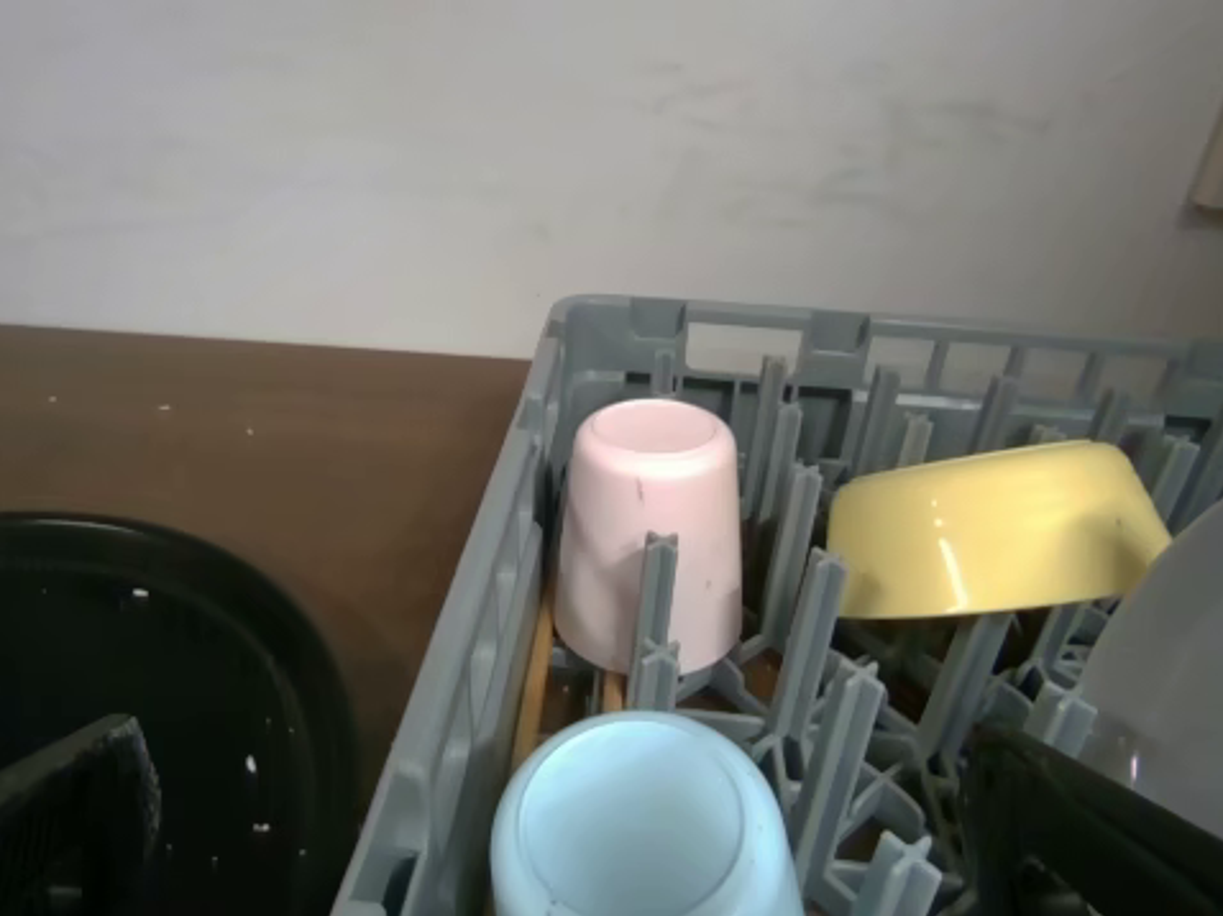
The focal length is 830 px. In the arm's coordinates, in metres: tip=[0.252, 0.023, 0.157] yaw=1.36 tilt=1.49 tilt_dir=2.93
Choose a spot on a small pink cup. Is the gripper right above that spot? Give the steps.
Small pink cup: at (651, 461)
Where the gripper would land: below the image
Offset right in the image ≈ 0.036 m
Offset up in the image ≈ 0.180 m
Image right, in the arm's axes = (cos(yaw), sin(yaw)) = (cos(1.36), sin(1.36)) = (0.209, 0.978)
Image up, in the arm's axes = (-sin(yaw), cos(yaw)) = (-0.978, 0.209)
Move = offset right · image right + offset up · image up = 0.036 · (0.209, 0.978) + 0.180 · (-0.978, 0.209) = (-0.169, 0.073) m
New position = tip + move = (0.252, 0.023) + (-0.169, 0.073) = (0.083, 0.096) m
Distance to move = √((-0.169)² + 0.073²) = 0.184 m
Lined up (within 0.02 m)? 0.184 ≥ 0.02, so no
